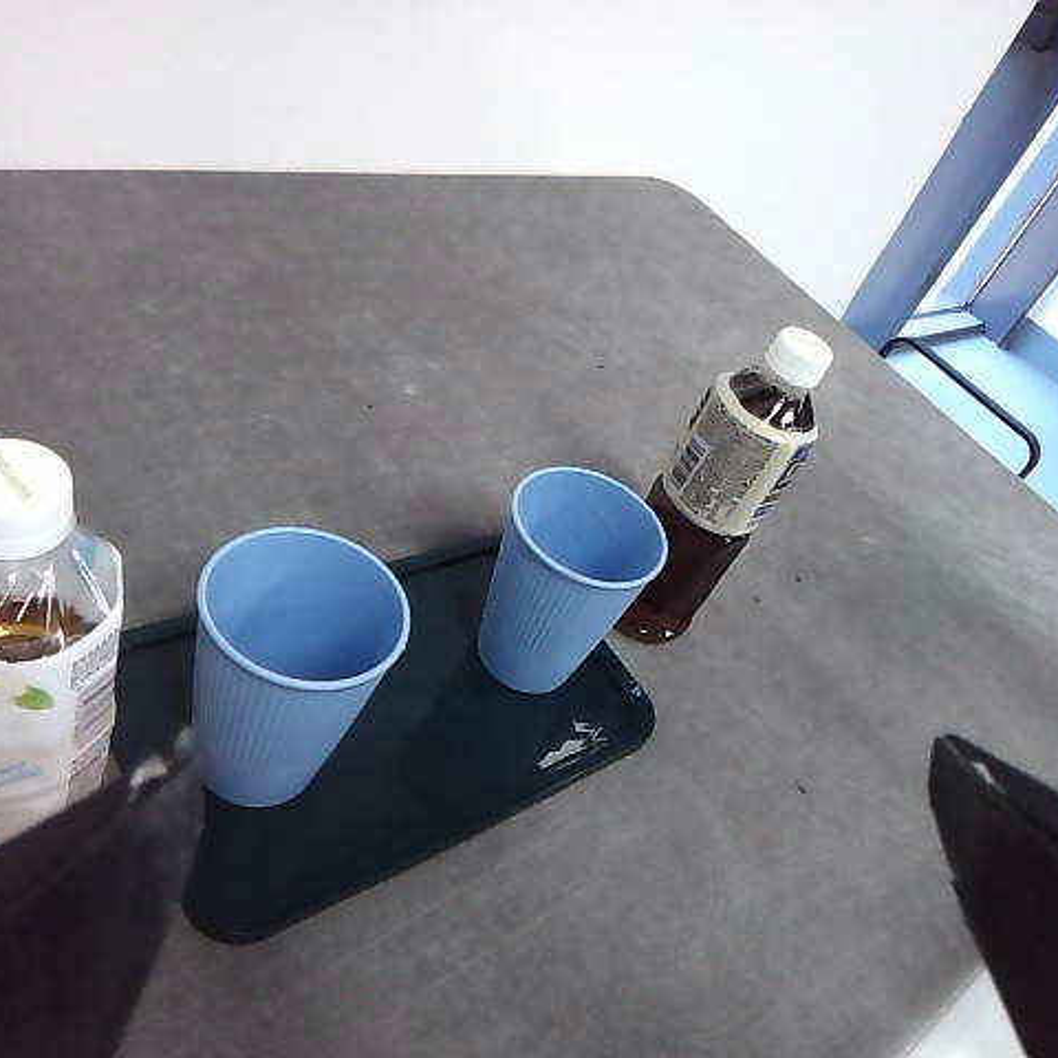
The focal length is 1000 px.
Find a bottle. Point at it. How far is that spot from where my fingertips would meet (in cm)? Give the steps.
Where the fingertips would meet: pixel (575, 770), depth ≈ 12.3 cm
Bottle: pixel (750, 439), depth ≈ 49.9 cm
Ahead = object depth − fingertip depth = 49.9 − 12.3 = 37.6 cm
Right of the fingertips ≈ 9.0 cm
Down from the fingertips ≈ -7.5 cm
Distance = √(ahead² + right² + down²) = √(37.6² + 9.0² + (-7.5)²) = 39.4 cm
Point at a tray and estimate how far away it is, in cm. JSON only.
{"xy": [450, 750], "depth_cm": 50.5}
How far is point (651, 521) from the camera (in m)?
0.515
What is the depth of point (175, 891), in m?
0.115
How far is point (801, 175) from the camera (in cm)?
128.4
